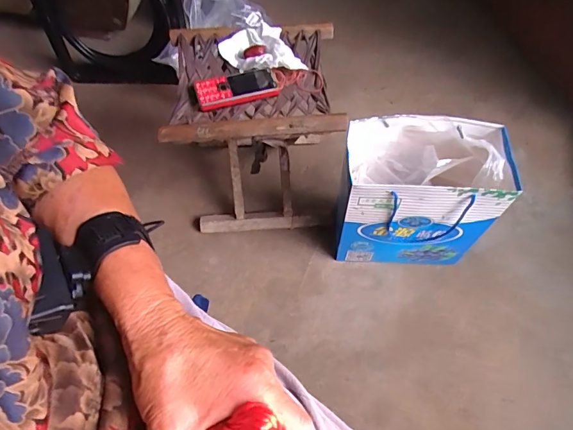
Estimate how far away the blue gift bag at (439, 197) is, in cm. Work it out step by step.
Endpoints: (339, 190), (522, 190)
Actual size ≈ 32.0 cm
Size in pixels = 522 − 339 = 183 px
Focal length ≈ 420 px
Depth = focal length × actual size ÷ size in pixels = 420 × 32.0 ÷ 183 = 73.4 cm
